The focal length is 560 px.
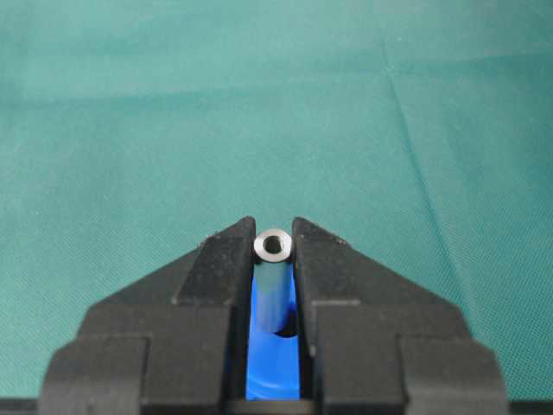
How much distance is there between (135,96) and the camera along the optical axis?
0.322 meters

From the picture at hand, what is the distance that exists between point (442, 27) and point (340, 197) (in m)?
0.148

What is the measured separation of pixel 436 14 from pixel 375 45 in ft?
0.168

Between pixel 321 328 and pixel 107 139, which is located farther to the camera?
pixel 107 139

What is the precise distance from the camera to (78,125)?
1.017ft

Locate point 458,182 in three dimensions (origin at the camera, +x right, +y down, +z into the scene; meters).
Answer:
(0.095, -0.017, 0.288)

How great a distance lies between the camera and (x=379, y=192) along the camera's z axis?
28.5 cm

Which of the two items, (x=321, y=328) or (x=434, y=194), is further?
(x=434, y=194)

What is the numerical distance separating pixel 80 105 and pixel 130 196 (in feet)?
0.237

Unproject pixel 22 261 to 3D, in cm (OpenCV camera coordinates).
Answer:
(-11.9, 2.2, 26.5)

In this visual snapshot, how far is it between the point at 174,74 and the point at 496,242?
201 mm

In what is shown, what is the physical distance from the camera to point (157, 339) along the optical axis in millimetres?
84

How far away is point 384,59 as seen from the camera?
0.337 m

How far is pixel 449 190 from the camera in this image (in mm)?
286

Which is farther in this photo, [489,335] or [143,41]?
[143,41]

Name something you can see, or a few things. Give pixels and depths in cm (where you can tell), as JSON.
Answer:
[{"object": "blue gear", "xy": [272, 373], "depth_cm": 19.2}, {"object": "shaft", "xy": [272, 277]}]

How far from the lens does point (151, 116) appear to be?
314 millimetres

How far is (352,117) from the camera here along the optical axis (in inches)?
12.31
